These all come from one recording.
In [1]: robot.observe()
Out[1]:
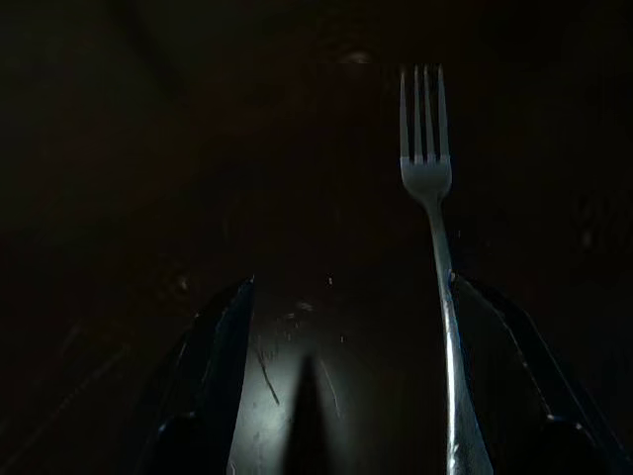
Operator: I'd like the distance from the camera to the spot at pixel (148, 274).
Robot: 0.164 meters.
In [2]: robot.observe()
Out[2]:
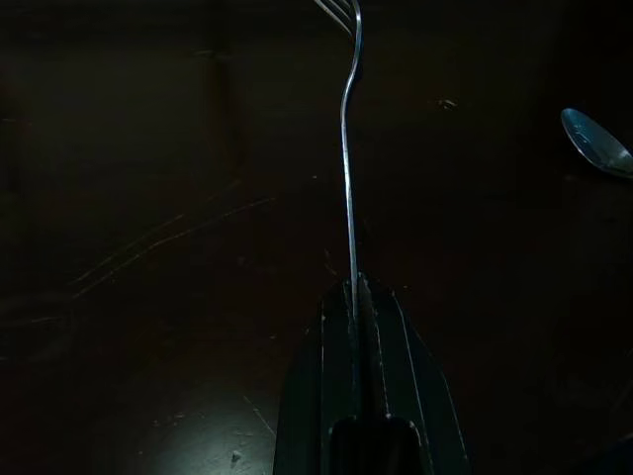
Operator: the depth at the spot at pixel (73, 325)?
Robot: 0.163 meters.
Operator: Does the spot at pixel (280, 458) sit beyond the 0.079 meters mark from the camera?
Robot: No.
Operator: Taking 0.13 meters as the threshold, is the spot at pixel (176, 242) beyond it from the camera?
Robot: Yes.
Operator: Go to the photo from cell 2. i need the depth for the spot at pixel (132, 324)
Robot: 0.165 meters.
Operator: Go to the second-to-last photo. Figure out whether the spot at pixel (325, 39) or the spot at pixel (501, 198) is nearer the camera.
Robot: The spot at pixel (501, 198).
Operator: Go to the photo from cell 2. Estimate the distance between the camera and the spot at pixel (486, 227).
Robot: 0.220 meters.
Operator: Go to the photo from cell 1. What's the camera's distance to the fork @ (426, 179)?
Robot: 0.164 meters.
